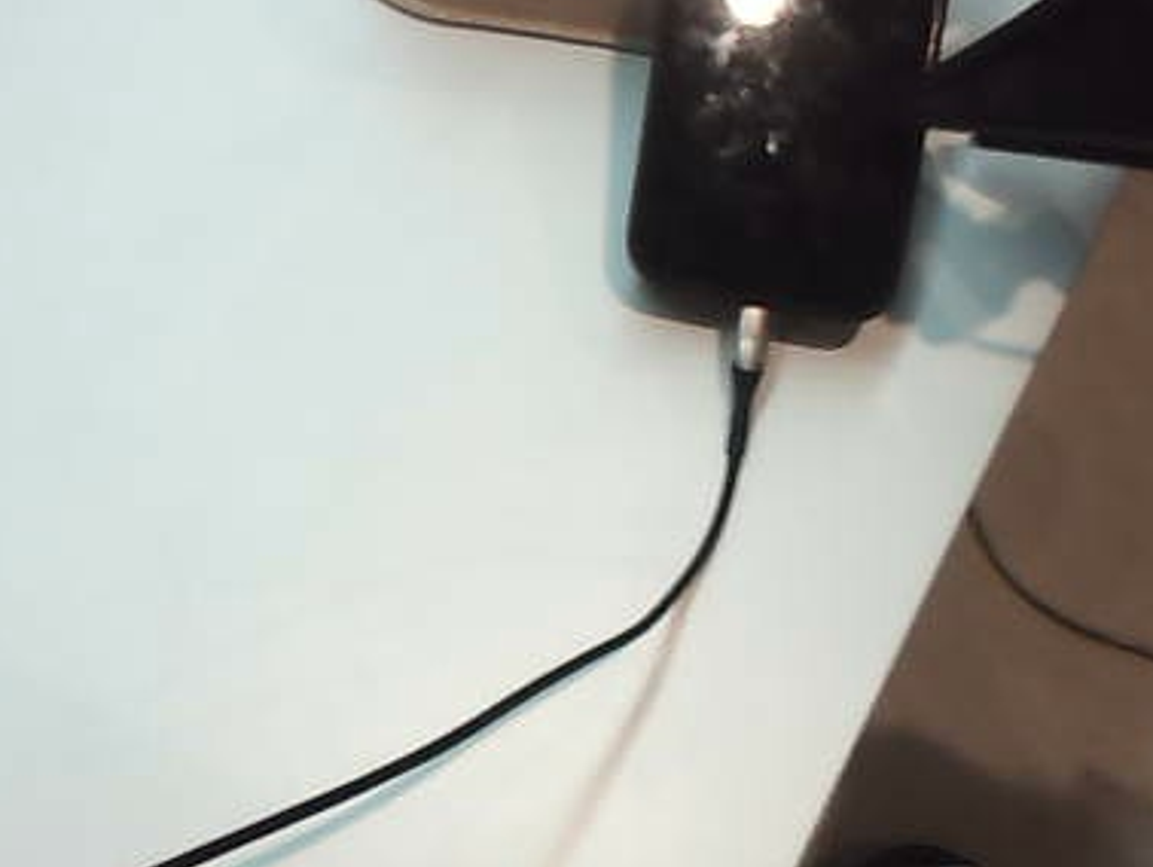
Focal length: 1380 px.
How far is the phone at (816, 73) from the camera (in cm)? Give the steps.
Actual size: about 7.6 cm
Endpoints: (658, 51), (915, 87)
Apparent size = sqrt((915 - 658)^2 + (87 - 51)^2) = 260 px
Distance = focal length * actual size / apparent size = 1380 * 7.6 / 260 = 40.3 cm
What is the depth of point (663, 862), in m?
0.372
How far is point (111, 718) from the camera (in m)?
0.352
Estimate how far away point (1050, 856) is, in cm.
119.7
